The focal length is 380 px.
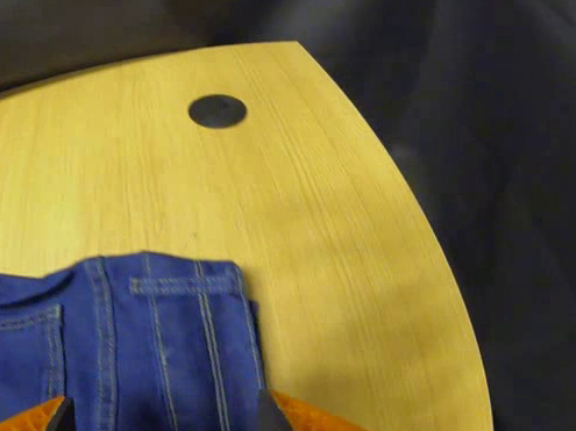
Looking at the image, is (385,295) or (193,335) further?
(385,295)

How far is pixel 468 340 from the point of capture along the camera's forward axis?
24.2 centimetres

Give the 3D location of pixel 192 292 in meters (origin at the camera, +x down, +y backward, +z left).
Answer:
(0.047, -0.193, 0.051)

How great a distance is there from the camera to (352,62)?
1.707 ft

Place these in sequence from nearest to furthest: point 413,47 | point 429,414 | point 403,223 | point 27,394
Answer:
point 27,394, point 429,414, point 403,223, point 413,47

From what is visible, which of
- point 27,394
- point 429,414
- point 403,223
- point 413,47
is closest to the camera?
point 27,394

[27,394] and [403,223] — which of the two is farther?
[403,223]

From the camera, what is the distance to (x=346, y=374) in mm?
216

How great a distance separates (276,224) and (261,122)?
0.421 feet

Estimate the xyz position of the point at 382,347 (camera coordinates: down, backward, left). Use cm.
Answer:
(9.5, -23.1, -6.8)

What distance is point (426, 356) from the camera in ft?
0.758

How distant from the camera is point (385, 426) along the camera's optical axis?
199 mm

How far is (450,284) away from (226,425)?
199 millimetres

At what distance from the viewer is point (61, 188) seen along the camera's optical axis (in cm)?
27.1

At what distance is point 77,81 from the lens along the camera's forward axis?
365 mm

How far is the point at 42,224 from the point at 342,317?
24.0 cm

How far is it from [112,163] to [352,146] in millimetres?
216

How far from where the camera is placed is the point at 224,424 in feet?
0.520

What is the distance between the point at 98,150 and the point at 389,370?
0.310m

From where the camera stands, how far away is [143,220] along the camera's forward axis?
0.863ft

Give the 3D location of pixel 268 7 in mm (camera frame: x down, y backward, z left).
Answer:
(-286, -393, -1)

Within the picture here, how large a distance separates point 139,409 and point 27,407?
0.064 m
